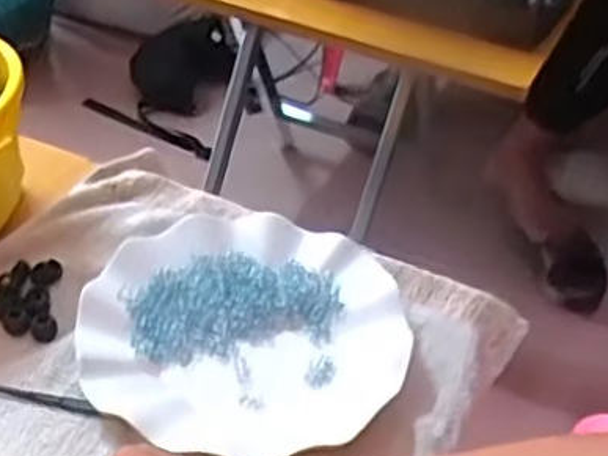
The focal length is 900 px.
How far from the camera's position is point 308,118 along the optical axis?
158.7cm

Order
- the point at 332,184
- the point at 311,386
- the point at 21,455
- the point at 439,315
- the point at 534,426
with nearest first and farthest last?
the point at 21,455
the point at 311,386
the point at 439,315
the point at 534,426
the point at 332,184

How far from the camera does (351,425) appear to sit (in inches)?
18.89

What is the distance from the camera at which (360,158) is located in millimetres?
1622

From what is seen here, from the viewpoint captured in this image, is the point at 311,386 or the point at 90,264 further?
the point at 90,264

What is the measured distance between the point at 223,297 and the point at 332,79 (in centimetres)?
122.3

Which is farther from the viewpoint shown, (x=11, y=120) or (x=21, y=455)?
(x=11, y=120)

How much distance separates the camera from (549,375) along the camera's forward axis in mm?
1213

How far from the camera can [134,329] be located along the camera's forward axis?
0.505 m

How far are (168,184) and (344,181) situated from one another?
1.102 m

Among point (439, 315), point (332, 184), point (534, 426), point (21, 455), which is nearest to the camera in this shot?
point (21, 455)

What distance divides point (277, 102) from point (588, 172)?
616 millimetres

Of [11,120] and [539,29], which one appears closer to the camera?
[11,120]

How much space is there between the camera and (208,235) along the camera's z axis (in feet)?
1.839

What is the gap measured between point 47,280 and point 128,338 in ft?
0.242

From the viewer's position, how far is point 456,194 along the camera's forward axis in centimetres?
154.8

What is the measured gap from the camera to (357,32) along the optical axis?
0.860 meters

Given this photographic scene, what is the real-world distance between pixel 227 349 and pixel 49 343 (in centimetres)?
10.3

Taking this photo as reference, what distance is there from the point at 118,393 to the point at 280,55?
4.183 ft

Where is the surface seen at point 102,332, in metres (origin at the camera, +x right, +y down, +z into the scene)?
(-0.113, 0.059, 0.494)

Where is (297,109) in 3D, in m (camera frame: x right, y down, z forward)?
(-0.013, -0.206, 1.589)

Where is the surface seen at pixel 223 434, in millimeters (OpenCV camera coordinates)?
(-43, 110, 467)

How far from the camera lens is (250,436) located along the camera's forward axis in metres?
0.471
